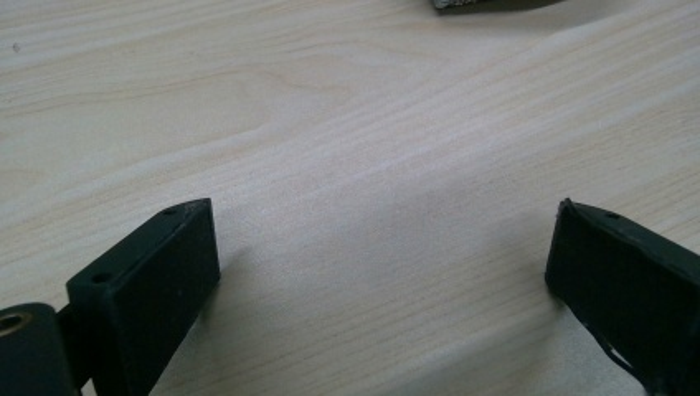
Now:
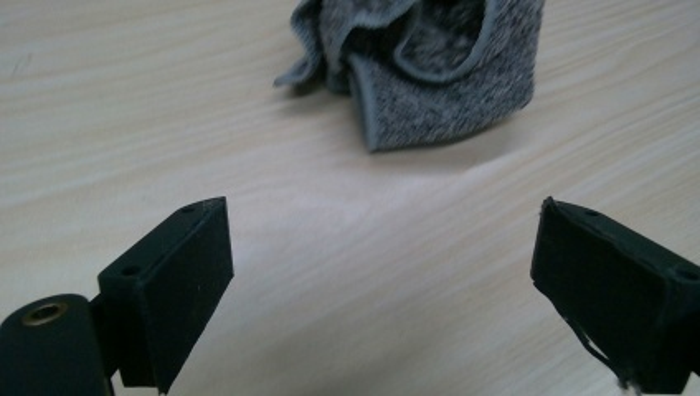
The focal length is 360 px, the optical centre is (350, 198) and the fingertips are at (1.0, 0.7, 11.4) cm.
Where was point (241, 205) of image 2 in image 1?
[296, 60]
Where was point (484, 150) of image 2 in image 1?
[574, 14]
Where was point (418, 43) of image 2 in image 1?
out of view
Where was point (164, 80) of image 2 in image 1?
out of view
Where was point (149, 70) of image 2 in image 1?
out of view
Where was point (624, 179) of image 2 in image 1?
out of view
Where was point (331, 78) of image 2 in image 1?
out of view
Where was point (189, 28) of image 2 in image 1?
out of view
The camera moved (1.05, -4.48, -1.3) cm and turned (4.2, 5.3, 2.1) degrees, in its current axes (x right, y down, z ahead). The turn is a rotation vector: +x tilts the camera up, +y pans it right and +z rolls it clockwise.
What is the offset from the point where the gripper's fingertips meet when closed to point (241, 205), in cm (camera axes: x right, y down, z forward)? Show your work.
In image 1: (296, 60)
Lens distortion: small
Corrected for the turn = (296, 60) rotated by (-4.2, -5.3, -2.1) degrees = (259, 90)
Disparity in y = 90 - 205 = -115 px
Pixels from centre = 90 - 198 = -108 px
Depth = (focal length × move down - pixels from centre × move ahead) / disparity = (360 × (-4.48) - (-108) × (-1.3)) / (-115) = (-1612.8 - 140.4) / (-115) = -1753.2 / (-115) = 15.2 cm
Right of the camera = (x - centre x) × depth / focal length = (241 - 350) × 15.2 / 360 = -4.6 cm
Down from the camera = (y - centre y) × depth / focal length = (205 - 198) × 15.2 / 360 = 0.3 cm
From the fingertips = (right, down, depth) - fingertips = (-4.6, 0.3, 15.2) - (1.0, 0.7, 11.4) = (-5.6, -0.4, 3.8) cm
Would the fingertips close on that exact spot? no
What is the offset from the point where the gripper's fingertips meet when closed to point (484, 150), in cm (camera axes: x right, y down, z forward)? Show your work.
In image 1: (574, 14)
Lens distortion: small
Corrected for the turn = (574, 14) rotated by (-4.2, -5.3, -2.1) degrees = (518, 47)
Disparity in y = 47 - 150 = -103 px
Pixels from centre = 47 - 198 = -151 px
Depth = (focal length × move down - pixels from centre × move ahead) / disparity = (360 × (-4.48) - (-151) × (-1.3)) / (-103) = (-1612.8 - 196.3) / (-103) = -1809.1 / (-103) = 17.6 cm
Right of the camera = (x - centre x) × depth / focal length = (484 - 350) × 17.6 / 360 = 6.6 cm
Down from the camera = (y - centre y) × depth / focal length = (150 - 198) × 17.6 / 360 = -2.3 cm
From the fingertips = (right, down, depth) - fingertips = (6.6, -2.3, 17.6) - (1.0, 0.7, 11.4) = (5.6, -3.0, 6.2) cm
Would the fingertips close on that exact spot? no
